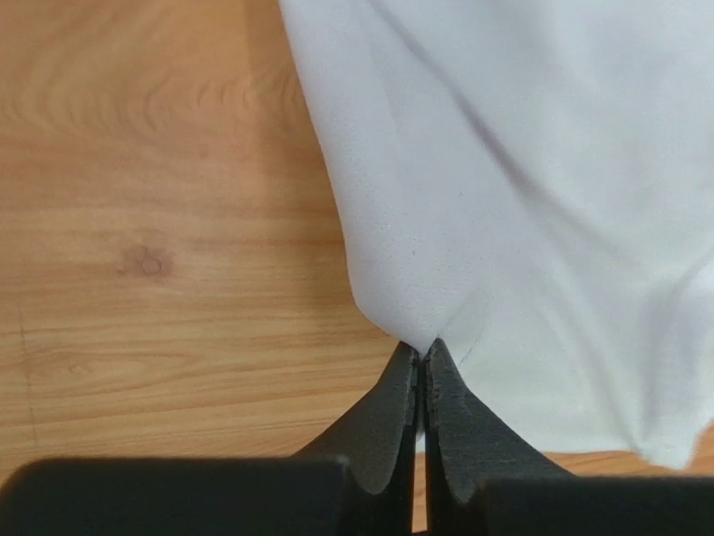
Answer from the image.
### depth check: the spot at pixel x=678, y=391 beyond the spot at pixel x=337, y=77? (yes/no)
Yes.

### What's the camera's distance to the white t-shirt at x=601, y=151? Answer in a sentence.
Judging by eye, the white t-shirt at x=601, y=151 is 20.3 centimetres from the camera.

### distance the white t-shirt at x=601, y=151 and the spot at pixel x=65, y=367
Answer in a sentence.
The distance from the white t-shirt at x=601, y=151 to the spot at pixel x=65, y=367 is 19.8 centimetres.

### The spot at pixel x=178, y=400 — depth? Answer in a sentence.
Judging by eye, the spot at pixel x=178, y=400 is 21.1 centimetres from the camera.

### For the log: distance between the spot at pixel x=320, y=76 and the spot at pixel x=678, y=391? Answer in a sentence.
The real-world distance between the spot at pixel x=320, y=76 and the spot at pixel x=678, y=391 is approximately 18.5 centimetres.

